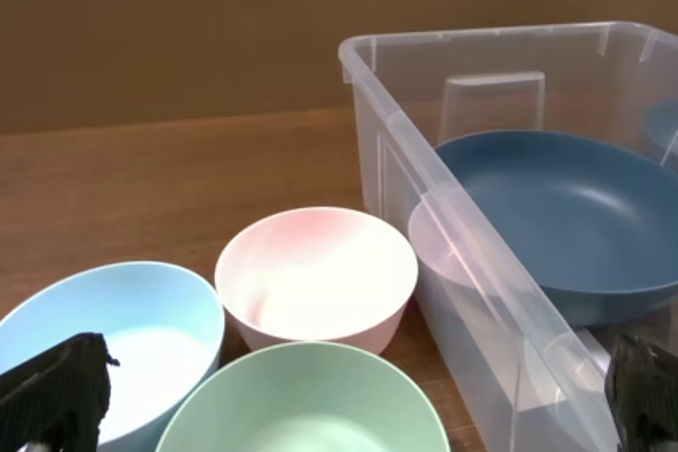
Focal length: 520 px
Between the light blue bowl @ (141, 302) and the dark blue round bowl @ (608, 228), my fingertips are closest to the light blue bowl.
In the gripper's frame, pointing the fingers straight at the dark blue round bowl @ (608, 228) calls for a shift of 0.177 m to the right and 0.125 m down.
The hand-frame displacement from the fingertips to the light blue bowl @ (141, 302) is 0.133 m to the left, 0.134 m down and 0.177 m forward.
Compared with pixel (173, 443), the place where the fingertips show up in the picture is higher.
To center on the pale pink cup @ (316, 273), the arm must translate left.
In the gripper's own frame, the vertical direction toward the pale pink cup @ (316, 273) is down.
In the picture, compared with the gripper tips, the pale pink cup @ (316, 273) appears higher.
